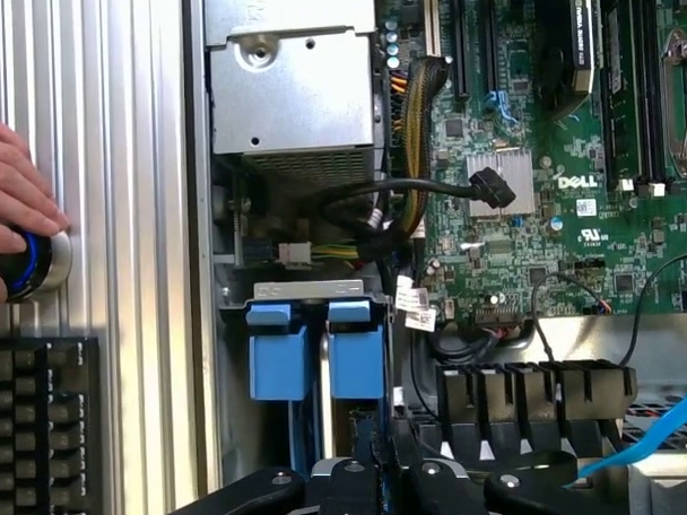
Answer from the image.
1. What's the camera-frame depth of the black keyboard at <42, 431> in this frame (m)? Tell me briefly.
The camera is 0.315 m from the black keyboard at <42, 431>.
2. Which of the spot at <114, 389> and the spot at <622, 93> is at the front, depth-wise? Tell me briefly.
That would be the spot at <622, 93>.
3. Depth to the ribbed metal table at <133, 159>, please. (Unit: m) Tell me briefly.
0.356 m.
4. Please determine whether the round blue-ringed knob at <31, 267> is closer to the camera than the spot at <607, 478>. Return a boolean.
false
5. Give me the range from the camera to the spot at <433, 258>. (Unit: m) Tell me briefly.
0.313 m.
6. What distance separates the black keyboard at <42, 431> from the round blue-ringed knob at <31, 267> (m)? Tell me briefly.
~0.120 m
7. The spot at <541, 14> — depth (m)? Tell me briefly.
Estimated at 0.285 m.
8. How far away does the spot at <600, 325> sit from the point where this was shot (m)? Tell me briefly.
0.321 m from the camera.
